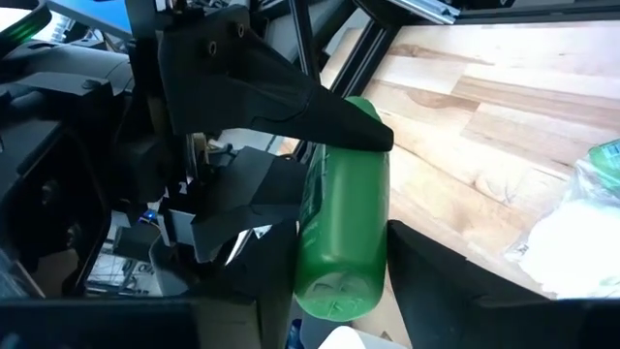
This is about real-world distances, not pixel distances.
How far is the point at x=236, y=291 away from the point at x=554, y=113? Estimated: 33.5 cm.
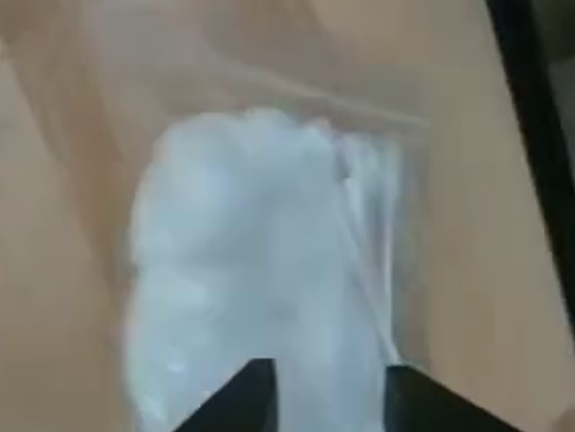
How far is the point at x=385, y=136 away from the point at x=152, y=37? Estimated: 7.0 cm.
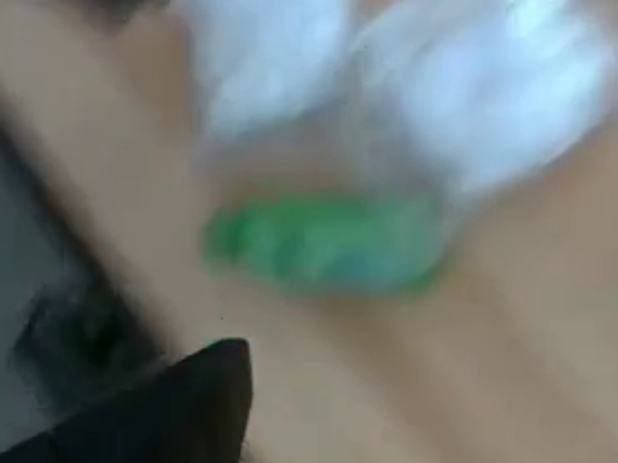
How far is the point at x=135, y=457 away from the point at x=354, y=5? Estimated: 24.7 cm.
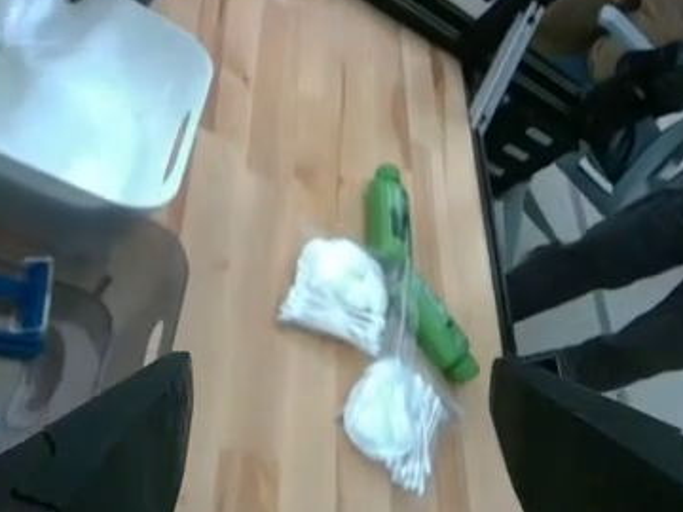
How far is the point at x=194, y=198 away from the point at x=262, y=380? Estimated: 13.8 cm.
